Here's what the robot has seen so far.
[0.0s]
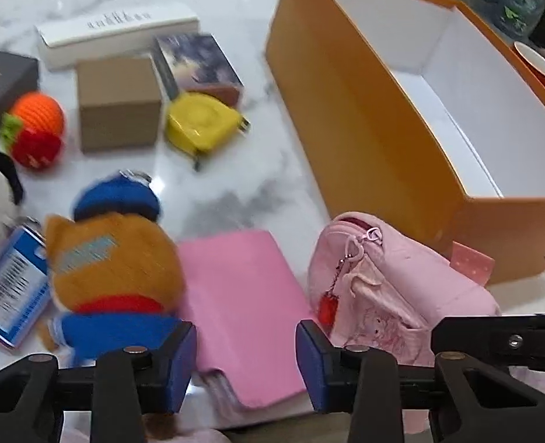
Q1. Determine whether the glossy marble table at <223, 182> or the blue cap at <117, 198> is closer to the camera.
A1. blue cap

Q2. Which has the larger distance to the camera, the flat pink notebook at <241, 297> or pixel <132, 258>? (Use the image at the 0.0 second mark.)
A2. flat pink notebook at <241, 297>

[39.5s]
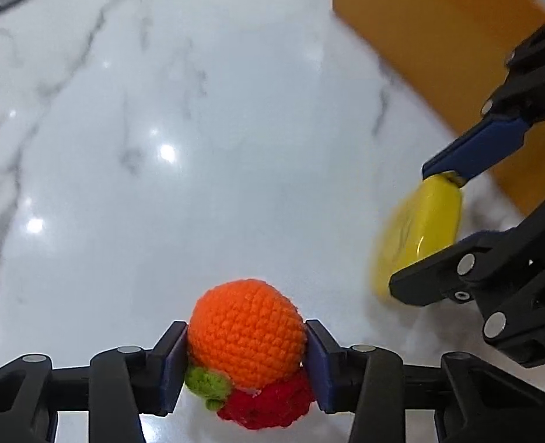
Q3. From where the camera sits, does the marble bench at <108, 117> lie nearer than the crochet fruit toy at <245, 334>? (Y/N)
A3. N

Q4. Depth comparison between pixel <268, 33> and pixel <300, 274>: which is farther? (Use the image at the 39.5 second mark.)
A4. pixel <268, 33>

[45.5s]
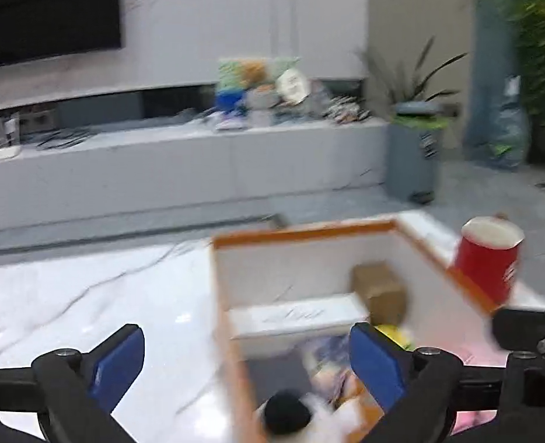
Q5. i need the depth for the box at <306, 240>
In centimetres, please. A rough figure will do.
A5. 45

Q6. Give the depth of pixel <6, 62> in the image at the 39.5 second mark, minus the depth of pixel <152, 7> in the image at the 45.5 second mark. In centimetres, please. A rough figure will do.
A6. -136

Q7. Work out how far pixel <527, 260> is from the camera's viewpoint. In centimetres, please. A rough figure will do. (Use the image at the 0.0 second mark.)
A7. 30

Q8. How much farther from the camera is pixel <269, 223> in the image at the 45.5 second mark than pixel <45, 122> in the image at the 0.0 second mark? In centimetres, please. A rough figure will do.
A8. 142

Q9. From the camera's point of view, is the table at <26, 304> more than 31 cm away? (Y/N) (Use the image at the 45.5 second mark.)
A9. Y

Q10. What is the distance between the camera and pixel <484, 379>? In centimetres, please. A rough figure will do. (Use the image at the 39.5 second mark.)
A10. 8

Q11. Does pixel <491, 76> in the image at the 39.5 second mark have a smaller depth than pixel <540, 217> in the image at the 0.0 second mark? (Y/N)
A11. Y

